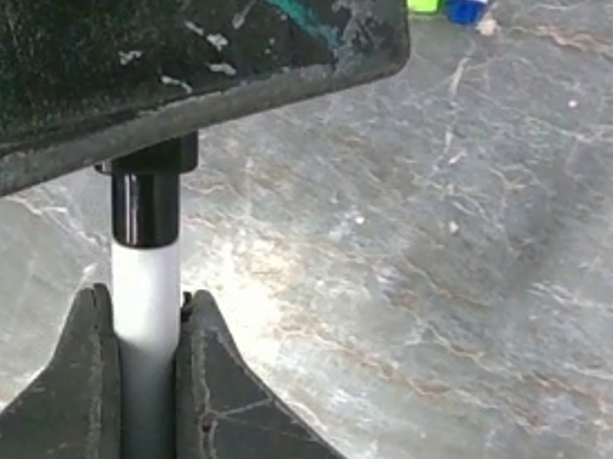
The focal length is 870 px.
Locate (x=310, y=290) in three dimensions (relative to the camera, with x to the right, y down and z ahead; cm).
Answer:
(0.0, 1.6, 23.0)

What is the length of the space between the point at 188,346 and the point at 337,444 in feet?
0.402

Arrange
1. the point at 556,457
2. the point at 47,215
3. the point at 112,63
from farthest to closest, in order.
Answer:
the point at 47,215 > the point at 556,457 > the point at 112,63

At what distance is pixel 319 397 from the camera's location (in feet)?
0.751

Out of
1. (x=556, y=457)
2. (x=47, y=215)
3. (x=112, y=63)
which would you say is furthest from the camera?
(x=47, y=215)

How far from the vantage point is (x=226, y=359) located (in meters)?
0.110

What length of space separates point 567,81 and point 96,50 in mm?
150

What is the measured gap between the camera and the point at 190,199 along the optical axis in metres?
0.240

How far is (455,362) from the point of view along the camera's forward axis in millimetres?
220

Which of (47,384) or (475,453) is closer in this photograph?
(47,384)

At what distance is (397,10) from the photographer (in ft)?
0.325

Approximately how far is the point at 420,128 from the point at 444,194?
0.018 meters

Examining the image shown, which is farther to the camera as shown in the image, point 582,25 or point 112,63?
point 582,25

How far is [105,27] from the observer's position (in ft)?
0.289

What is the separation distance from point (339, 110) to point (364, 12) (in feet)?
0.430

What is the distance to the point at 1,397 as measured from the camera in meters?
0.257

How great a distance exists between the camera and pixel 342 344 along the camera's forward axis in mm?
227

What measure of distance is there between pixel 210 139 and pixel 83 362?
13.9 cm

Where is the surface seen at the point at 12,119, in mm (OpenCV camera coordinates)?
(-31, -12, 87)

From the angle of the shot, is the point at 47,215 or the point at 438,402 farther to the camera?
the point at 47,215

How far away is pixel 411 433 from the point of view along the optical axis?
0.222 m

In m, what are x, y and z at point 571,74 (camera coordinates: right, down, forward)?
(0.060, -0.036, 0.213)
